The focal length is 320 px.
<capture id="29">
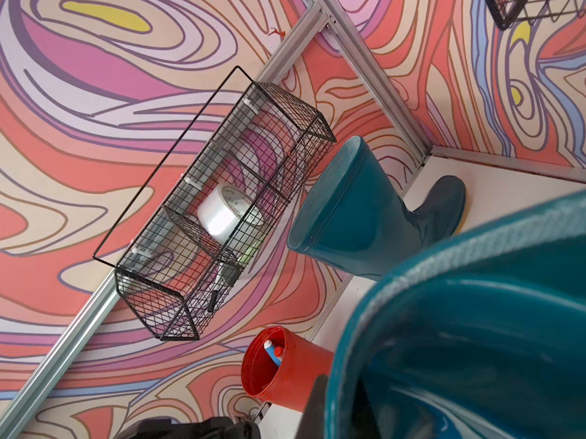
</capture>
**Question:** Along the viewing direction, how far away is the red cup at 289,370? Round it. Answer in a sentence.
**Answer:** The red cup at 289,370 appears at a camera distance of 20 in.

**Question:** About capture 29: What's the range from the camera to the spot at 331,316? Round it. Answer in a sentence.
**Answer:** The distance between the lens and the spot at 331,316 is 27 in.

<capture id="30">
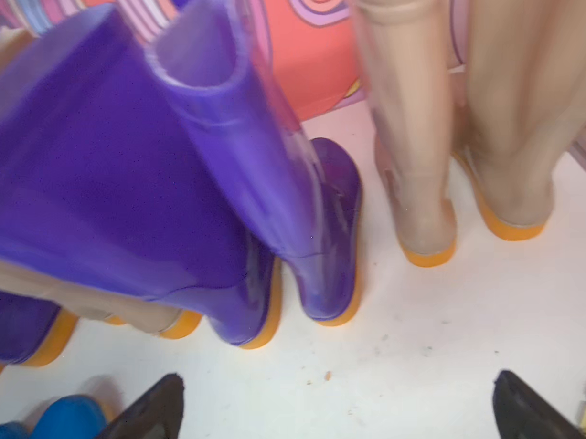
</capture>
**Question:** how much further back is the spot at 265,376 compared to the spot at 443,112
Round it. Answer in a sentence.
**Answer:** Compared with the spot at 443,112, the spot at 265,376 is farther from the lens by 7 in.

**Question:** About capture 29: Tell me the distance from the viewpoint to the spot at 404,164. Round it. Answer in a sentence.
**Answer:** The photo places the spot at 404,164 at a depth of 30 in.

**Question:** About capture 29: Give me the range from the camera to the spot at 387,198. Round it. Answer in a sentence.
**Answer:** In camera coordinates, the spot at 387,198 has a depth of 18 in.

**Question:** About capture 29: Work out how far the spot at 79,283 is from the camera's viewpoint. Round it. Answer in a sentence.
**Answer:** The range from the camera to the spot at 79,283 is 22 in.

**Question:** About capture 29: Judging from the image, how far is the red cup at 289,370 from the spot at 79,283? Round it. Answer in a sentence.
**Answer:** The distance separating the red cup at 289,370 and the spot at 79,283 is roughly 14 in.

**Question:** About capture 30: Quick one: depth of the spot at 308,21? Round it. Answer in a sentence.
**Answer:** The spot at 308,21 appears at a camera distance of 19 in.

